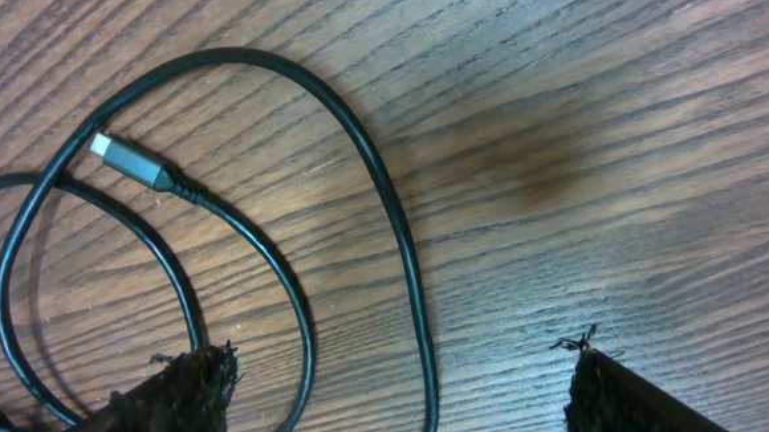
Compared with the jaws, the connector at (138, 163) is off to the left.
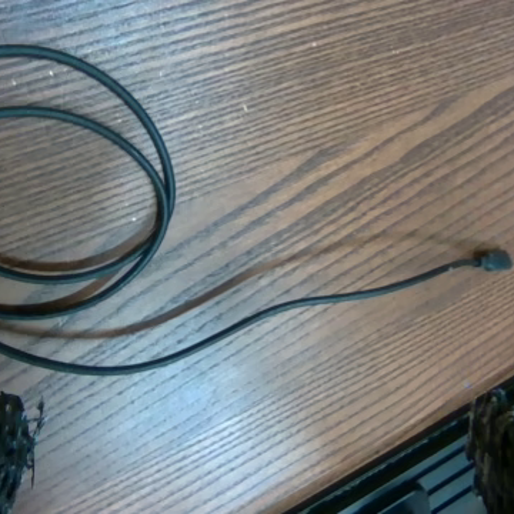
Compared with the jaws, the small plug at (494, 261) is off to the right.
